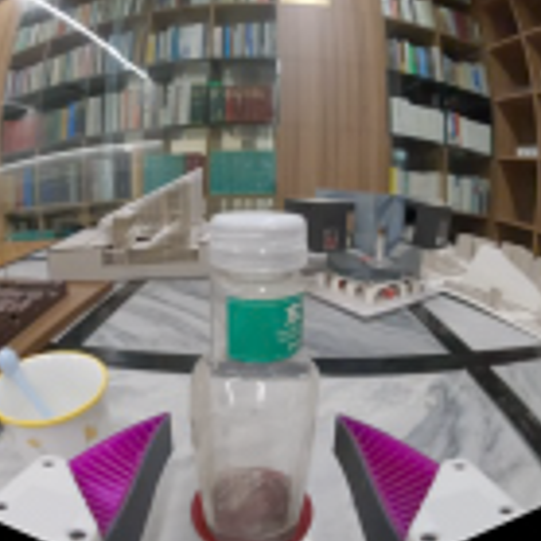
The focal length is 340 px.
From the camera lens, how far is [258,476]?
0.469 feet

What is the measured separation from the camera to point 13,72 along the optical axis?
183.8cm

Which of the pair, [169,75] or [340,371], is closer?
[340,371]

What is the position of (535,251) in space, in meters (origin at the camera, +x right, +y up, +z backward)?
(1.779, 0.163, -1.749)

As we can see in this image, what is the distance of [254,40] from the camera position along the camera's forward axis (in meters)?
1.906

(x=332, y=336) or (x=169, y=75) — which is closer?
(x=332, y=336)

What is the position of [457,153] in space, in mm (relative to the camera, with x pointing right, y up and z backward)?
(1625, 1031, -2505)

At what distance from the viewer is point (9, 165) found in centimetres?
205.7

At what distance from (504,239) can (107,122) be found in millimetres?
3148

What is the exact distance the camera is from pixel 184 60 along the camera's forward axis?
1.931 meters

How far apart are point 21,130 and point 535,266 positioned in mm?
3232

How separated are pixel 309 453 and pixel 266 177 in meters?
2.185

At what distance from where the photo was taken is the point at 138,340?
0.467 meters

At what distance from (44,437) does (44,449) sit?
0.013 m

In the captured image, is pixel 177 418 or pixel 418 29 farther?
pixel 418 29

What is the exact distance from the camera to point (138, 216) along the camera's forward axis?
0.784 metres

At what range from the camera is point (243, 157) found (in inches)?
85.97

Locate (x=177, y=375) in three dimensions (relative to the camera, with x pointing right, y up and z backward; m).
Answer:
(-0.111, -0.125, -0.384)

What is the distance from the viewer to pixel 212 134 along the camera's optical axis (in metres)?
2.104

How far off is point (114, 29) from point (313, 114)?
163.0 centimetres

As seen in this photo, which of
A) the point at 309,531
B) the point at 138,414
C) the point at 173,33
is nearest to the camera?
the point at 309,531

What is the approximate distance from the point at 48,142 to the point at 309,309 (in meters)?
2.484

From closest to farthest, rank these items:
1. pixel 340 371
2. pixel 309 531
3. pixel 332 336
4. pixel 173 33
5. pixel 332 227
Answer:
pixel 309 531 < pixel 340 371 < pixel 332 336 < pixel 332 227 < pixel 173 33
